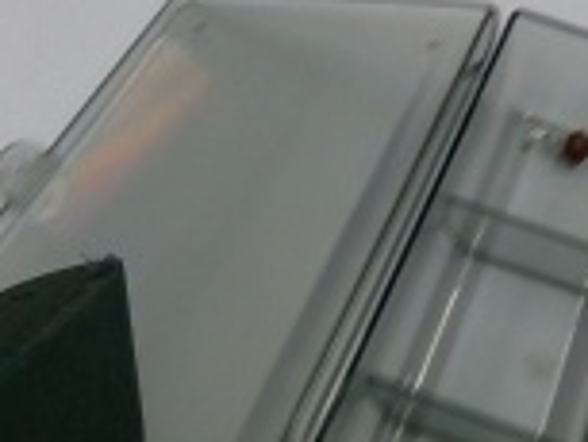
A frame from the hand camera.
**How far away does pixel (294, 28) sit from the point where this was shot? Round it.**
0.31 metres

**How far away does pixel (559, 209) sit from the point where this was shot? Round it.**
0.26 metres

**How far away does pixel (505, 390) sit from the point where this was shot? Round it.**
0.23 metres

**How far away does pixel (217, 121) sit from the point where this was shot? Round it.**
0.29 metres

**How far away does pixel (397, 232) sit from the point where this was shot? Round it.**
0.21 metres

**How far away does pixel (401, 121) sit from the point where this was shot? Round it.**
0.28 metres

